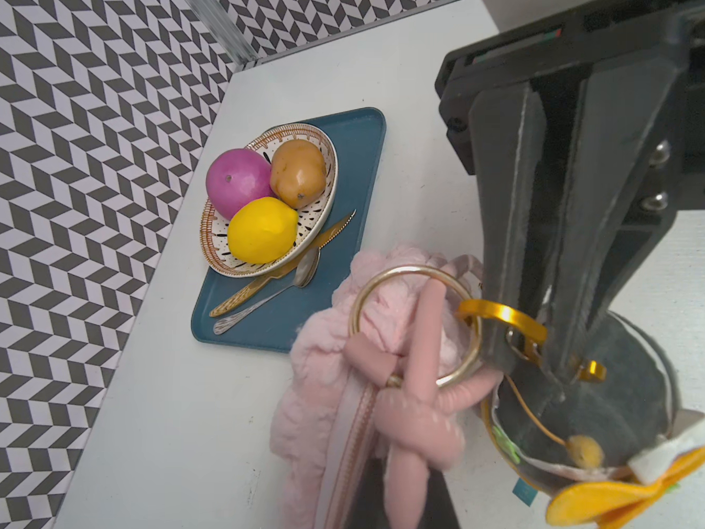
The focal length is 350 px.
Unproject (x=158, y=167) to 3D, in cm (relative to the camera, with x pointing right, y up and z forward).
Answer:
(-29.0, 13.6, 54.8)

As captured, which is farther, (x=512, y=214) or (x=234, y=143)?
(x=234, y=143)

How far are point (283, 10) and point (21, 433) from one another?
0.661 m

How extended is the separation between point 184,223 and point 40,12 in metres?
0.268

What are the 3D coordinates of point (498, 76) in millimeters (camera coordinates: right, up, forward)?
(46, 55, 107)

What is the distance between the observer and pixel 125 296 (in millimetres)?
514

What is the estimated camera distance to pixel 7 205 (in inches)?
16.30

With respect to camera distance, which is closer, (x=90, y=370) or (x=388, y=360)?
(x=388, y=360)

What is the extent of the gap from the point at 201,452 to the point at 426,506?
14.91 inches

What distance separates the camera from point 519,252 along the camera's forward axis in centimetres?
9.6

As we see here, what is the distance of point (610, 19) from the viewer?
96 mm

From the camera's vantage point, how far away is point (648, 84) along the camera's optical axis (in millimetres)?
81

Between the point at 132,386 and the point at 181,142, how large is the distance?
0.347 meters

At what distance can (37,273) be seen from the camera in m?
0.437

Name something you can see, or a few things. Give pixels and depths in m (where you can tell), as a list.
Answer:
- knotted pink cord strap [412, 433]
- decoration [609, 422]
- yellow carabiner [499, 313]: 0.093 m

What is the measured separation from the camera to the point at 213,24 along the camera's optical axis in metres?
0.613

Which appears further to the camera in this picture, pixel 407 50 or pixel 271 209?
pixel 407 50

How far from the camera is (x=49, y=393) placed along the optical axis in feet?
1.471
